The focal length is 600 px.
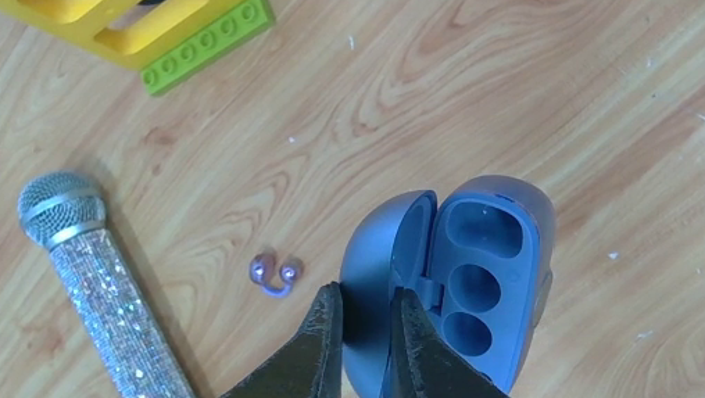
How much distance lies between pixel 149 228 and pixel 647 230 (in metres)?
0.299

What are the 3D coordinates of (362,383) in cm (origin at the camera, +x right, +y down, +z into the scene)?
(0.3, 4.6, 14.7)

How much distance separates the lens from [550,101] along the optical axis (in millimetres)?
288

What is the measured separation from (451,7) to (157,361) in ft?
0.877

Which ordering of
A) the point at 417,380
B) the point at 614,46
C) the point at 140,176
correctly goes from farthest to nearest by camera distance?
the point at 140,176
the point at 614,46
the point at 417,380

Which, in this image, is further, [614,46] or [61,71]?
[61,71]

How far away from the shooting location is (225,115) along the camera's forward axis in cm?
36.9

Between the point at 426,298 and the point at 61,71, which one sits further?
the point at 61,71

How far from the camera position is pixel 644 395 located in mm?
275

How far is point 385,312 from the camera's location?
0.142 m

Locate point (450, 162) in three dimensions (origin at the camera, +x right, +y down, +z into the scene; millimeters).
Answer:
(51, -18, 311)

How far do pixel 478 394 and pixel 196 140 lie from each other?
32.5 centimetres

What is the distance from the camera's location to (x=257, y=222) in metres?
0.363

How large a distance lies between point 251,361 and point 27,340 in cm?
20.5

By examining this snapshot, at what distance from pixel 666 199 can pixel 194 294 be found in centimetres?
27.9

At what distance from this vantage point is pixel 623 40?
273 millimetres

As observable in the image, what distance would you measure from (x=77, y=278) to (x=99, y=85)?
0.130 m

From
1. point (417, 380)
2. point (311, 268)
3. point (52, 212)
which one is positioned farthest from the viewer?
point (52, 212)

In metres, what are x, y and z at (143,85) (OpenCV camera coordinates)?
(-0.129, -0.070, 0.380)

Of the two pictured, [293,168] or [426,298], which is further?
[293,168]

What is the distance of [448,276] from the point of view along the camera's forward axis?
6.01 inches

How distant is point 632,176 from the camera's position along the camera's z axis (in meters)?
0.274

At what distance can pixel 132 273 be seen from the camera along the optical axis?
40.8cm
